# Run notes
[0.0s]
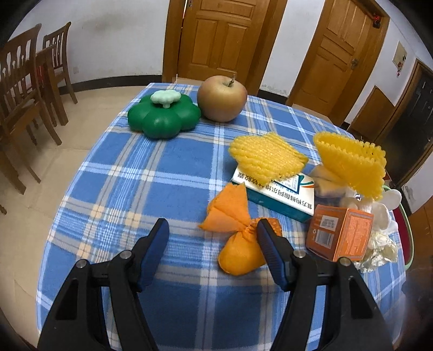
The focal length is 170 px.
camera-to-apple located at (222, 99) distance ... 19 centimeters
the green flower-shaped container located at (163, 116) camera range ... 17 centimeters
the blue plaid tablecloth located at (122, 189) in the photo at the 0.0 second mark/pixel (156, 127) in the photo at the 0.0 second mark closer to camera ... The blue plaid tablecloth located at (122, 189) in the photo at the 0.0 second mark
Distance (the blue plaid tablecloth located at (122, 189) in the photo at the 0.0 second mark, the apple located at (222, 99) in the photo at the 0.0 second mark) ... 15 centimeters
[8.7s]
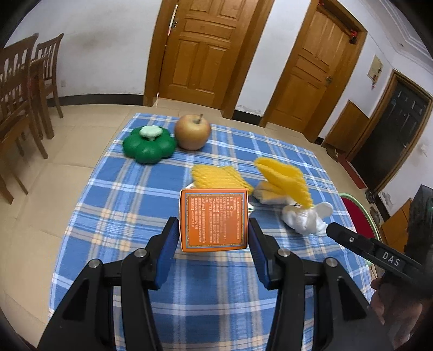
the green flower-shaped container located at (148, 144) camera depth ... 25 centimeters
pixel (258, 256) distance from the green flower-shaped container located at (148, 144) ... 24 centimeters
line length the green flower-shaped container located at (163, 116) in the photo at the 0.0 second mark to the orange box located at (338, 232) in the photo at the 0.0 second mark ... 21 centimeters
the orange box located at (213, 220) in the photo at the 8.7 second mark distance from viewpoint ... 11 centimeters
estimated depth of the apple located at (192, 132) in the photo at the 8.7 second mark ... 28 centimeters
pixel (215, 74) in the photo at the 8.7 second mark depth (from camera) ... 158 centimeters
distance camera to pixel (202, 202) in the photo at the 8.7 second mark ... 11 centimeters
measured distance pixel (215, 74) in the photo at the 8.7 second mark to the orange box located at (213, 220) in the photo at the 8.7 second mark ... 189 centimeters
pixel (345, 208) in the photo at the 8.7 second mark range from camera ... 32 centimeters
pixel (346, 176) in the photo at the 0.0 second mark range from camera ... 13 centimeters
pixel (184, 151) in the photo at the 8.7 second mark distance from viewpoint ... 31 centimeters
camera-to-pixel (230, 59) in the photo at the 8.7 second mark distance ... 145 centimeters
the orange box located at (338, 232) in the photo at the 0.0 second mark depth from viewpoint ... 10 centimeters
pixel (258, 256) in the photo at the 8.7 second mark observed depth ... 8 centimeters
